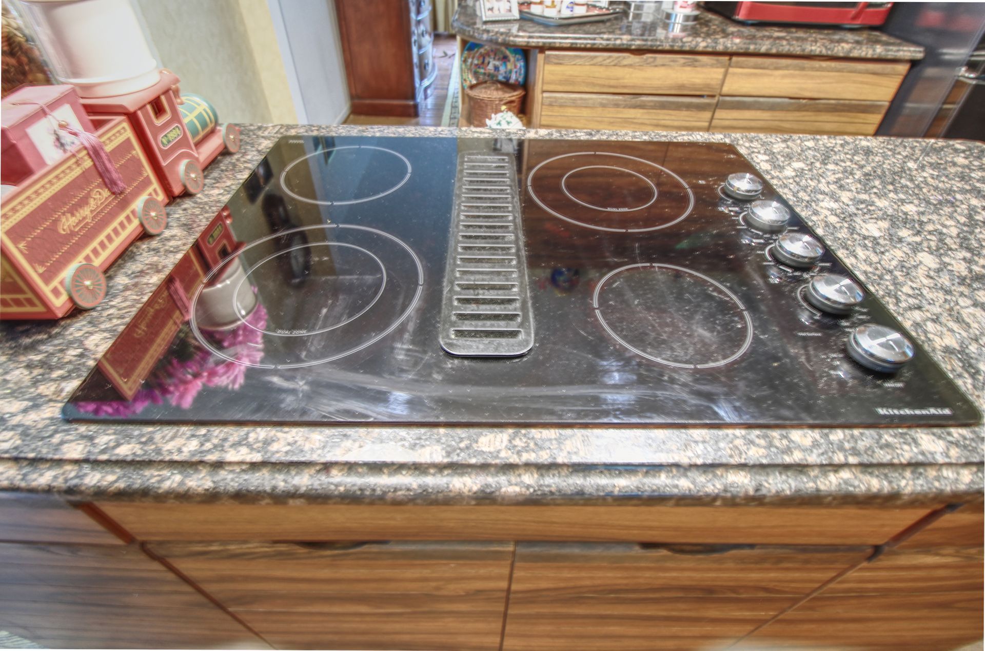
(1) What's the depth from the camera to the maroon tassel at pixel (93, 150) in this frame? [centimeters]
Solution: 56
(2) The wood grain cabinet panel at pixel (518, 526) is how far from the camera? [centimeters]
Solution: 49
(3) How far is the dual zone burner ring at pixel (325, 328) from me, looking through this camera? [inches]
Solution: 21
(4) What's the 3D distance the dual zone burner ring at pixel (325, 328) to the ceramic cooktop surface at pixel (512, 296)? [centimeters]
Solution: 19
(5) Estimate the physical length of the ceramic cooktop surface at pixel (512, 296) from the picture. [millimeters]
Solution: 788
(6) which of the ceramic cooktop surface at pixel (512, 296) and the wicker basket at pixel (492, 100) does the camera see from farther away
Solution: wicker basket
